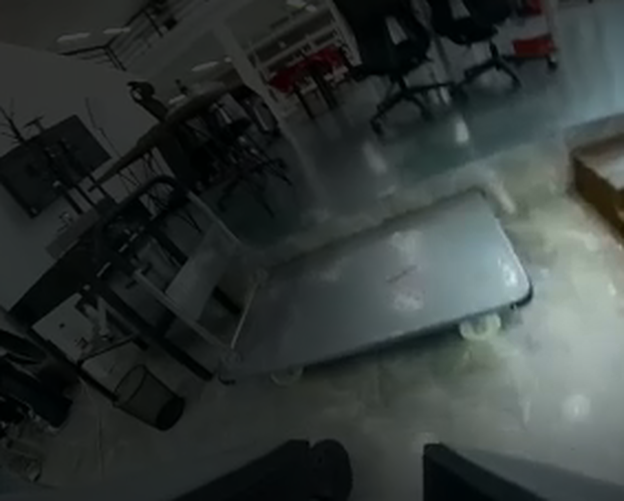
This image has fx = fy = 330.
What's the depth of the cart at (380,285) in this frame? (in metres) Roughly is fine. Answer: 1.1 metres
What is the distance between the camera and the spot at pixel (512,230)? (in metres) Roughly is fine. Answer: 1.2 metres
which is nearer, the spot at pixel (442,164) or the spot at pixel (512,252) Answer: the spot at pixel (512,252)
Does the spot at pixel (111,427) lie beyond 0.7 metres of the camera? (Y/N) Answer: Y
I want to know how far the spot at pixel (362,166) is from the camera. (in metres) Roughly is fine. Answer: 1.8 metres
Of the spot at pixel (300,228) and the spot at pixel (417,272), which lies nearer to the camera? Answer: the spot at pixel (417,272)
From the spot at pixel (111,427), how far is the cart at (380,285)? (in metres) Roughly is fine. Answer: 1.8 metres
